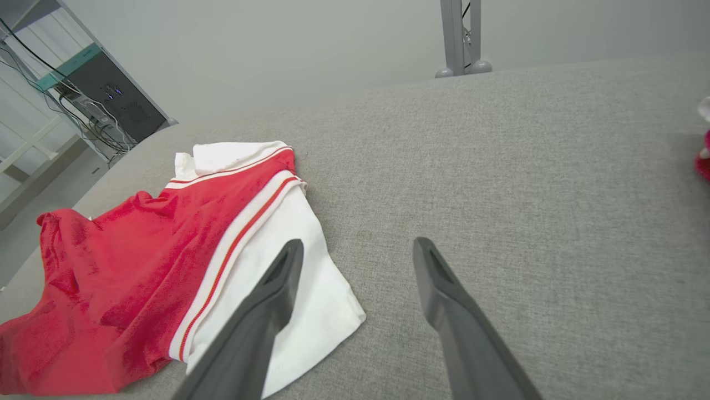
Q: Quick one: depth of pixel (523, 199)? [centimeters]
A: 17.5 cm.
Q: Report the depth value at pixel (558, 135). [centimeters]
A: 20.4 cm.
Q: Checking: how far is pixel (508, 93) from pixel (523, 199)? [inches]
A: 5.6 in.
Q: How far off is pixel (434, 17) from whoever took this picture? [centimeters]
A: 50.1 cm.
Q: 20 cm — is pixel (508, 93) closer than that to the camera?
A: No.
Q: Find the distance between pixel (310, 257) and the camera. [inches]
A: 7.2 in.
